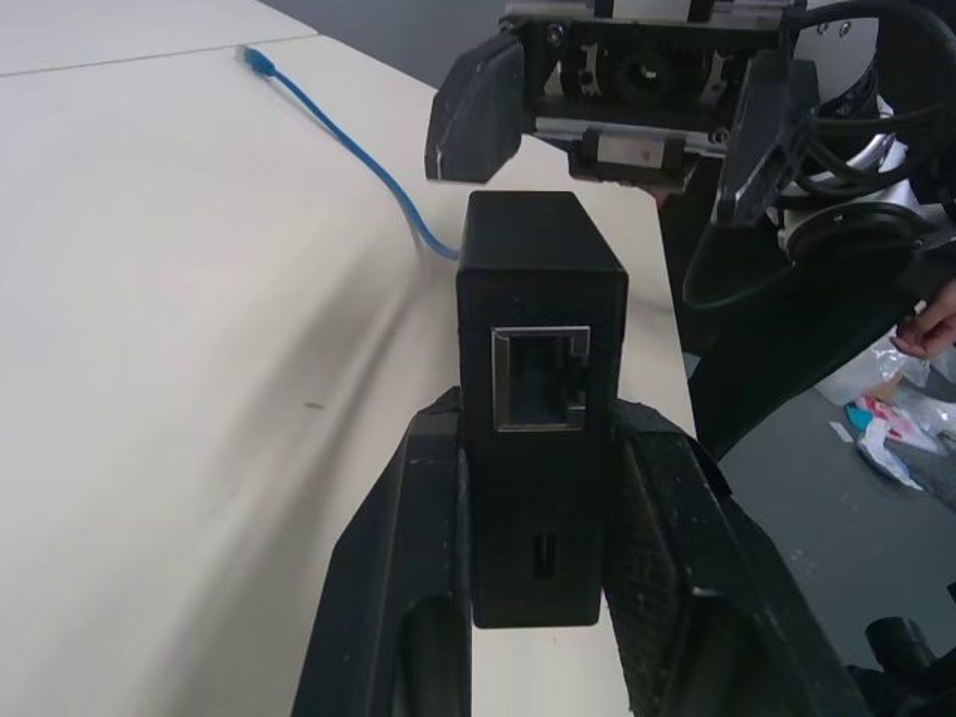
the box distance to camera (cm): 7.8
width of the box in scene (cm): 1.9
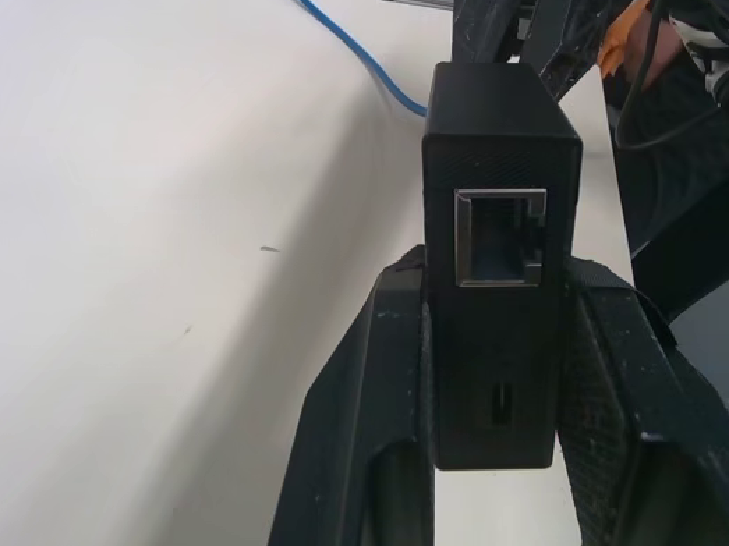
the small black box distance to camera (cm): 7.7
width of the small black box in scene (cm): 1.9
